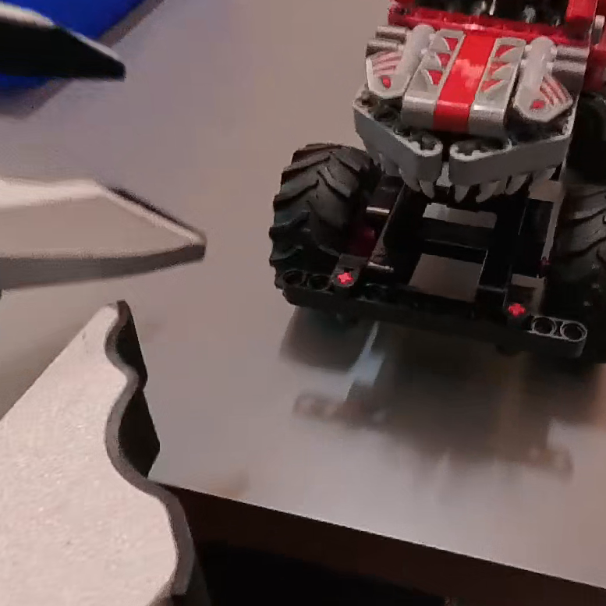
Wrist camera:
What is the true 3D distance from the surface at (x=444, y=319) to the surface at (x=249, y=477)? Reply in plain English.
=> The distance separating the surface at (x=444, y=319) and the surface at (x=249, y=477) is roughly 74 mm.
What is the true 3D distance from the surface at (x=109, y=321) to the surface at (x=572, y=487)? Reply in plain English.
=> The distance separating the surface at (x=109, y=321) and the surface at (x=572, y=487) is roughly 133 mm.
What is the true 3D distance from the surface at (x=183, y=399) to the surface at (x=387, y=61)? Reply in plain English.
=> The distance separating the surface at (x=183, y=399) and the surface at (x=387, y=61) is roughly 121 mm.
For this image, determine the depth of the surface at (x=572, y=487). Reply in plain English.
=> Seen from the camera, the surface at (x=572, y=487) lies at a depth of 170 mm.
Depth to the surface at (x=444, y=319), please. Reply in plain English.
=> From the lens, the surface at (x=444, y=319) is about 179 mm away.
